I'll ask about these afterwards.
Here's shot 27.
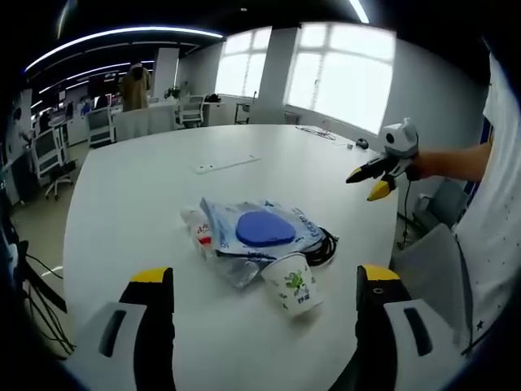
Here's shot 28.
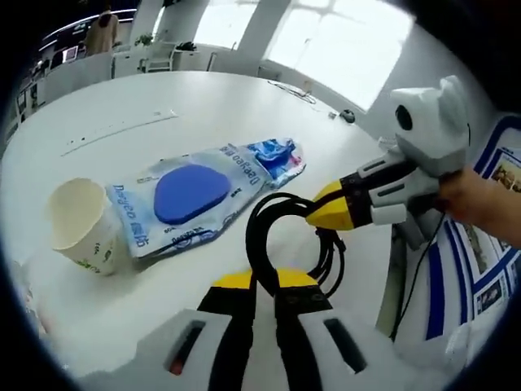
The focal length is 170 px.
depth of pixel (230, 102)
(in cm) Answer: 50.4 cm
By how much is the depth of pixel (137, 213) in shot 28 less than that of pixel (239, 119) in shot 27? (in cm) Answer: 309.1 cm
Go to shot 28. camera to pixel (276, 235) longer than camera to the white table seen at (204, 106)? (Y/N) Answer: N
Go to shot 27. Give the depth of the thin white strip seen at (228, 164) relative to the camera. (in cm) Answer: 59.9 cm
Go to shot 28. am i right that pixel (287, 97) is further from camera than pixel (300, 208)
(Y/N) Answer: Y
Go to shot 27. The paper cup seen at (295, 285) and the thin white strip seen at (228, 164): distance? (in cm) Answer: 49.1 cm
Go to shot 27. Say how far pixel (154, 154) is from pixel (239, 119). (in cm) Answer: 298.1 cm
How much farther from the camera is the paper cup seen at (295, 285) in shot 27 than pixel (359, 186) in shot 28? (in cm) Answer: 4.2 cm
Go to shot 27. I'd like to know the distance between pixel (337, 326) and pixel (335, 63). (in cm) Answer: 300.7 cm
